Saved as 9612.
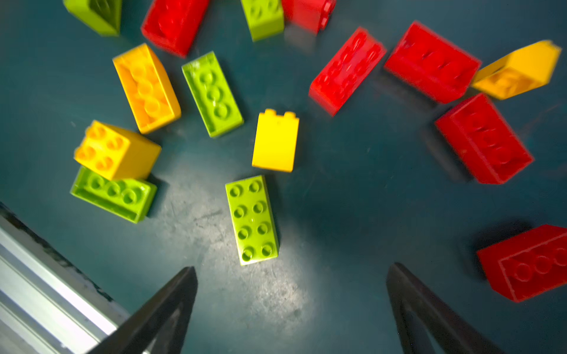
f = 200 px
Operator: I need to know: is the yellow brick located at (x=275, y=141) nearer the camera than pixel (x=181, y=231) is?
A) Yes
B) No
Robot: A) Yes
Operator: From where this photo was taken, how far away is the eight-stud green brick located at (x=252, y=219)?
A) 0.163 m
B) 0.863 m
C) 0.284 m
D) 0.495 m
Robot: A) 0.163 m
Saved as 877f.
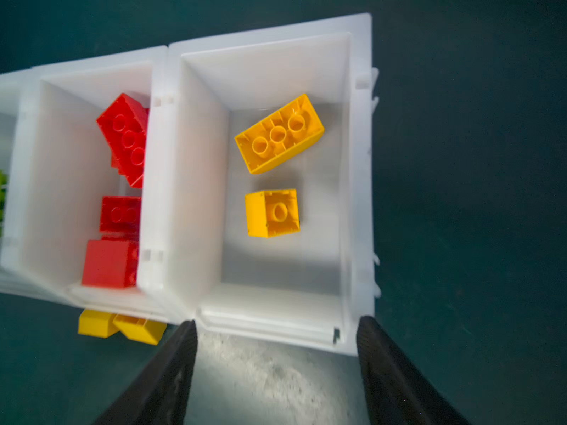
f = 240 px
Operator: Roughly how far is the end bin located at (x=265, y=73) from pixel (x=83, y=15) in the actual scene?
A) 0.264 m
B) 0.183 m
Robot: A) 0.264 m
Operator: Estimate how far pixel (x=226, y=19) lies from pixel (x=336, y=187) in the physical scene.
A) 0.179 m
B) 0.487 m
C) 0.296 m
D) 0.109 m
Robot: A) 0.179 m
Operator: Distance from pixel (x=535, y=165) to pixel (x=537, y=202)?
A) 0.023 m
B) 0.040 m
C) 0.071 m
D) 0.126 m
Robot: A) 0.023 m
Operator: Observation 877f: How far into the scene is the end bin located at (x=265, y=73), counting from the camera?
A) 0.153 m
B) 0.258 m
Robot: A) 0.153 m
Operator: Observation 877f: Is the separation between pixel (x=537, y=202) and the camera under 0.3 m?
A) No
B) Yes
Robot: B) Yes
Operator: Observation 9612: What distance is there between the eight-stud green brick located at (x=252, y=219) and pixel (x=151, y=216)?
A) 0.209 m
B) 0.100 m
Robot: B) 0.100 m
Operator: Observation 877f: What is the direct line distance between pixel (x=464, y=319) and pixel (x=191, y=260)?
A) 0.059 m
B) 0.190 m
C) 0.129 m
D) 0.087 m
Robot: B) 0.190 m
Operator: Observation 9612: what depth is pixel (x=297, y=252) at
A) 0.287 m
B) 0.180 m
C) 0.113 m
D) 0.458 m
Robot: B) 0.180 m
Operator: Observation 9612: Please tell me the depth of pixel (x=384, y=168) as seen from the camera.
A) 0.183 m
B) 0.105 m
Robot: A) 0.183 m
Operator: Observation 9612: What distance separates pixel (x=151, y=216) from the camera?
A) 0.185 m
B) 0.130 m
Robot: A) 0.185 m
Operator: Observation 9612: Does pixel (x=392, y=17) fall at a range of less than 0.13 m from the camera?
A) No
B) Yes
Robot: A) No
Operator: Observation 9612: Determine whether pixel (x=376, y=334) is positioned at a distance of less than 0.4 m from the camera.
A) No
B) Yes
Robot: B) Yes
